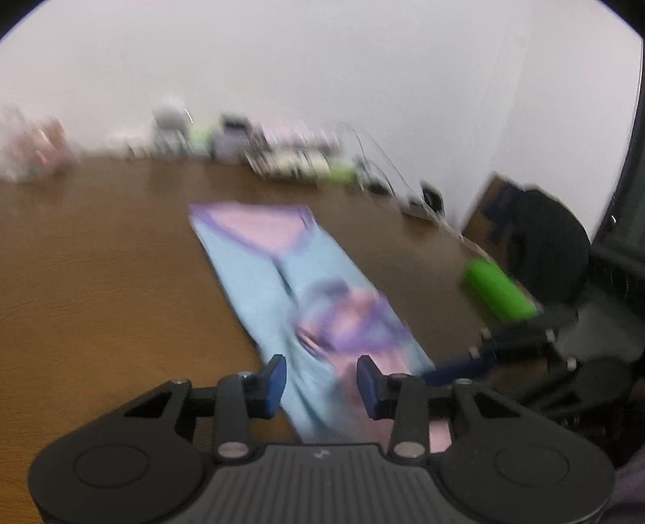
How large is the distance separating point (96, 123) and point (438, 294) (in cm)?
78.5

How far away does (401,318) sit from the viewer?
29.2 centimetres

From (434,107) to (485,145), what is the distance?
405mm

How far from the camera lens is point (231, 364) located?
0.189m

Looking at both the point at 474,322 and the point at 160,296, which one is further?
the point at 474,322

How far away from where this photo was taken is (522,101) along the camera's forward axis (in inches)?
36.32

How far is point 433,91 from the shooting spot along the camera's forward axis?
81.9cm

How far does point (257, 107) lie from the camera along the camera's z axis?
0.646m

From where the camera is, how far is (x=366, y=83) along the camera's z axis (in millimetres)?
720

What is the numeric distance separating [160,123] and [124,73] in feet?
0.587

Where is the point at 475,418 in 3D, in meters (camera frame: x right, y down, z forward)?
(0.040, 0.033, 0.066)

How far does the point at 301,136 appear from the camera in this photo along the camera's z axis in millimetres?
533

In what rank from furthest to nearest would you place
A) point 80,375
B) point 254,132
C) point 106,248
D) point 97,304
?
1. point 254,132
2. point 106,248
3. point 97,304
4. point 80,375

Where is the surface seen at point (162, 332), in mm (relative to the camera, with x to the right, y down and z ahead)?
(-113, 30, 190)

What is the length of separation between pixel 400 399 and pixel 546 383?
0.117m

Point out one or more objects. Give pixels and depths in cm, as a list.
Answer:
- dark chair [552, 250]: 68.4 cm

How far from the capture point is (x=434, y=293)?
1.166 ft

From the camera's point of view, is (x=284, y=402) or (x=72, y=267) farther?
(x=72, y=267)
